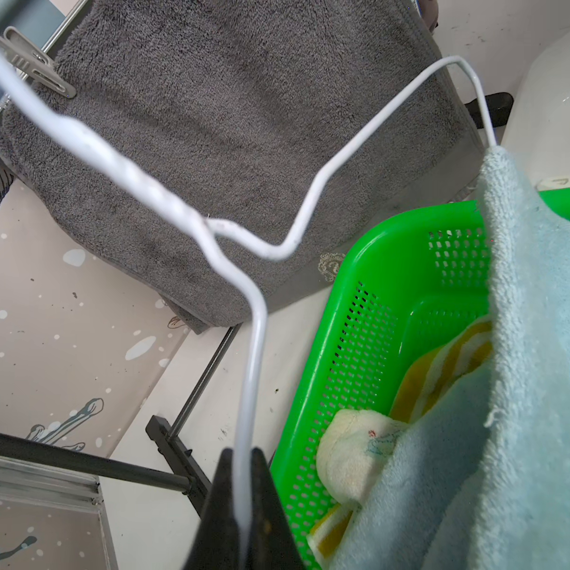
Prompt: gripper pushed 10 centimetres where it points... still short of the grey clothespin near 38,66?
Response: yep

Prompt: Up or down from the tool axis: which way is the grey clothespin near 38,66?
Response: The gripper should go up.

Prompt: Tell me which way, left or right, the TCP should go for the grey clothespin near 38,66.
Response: Left, judging by the image.

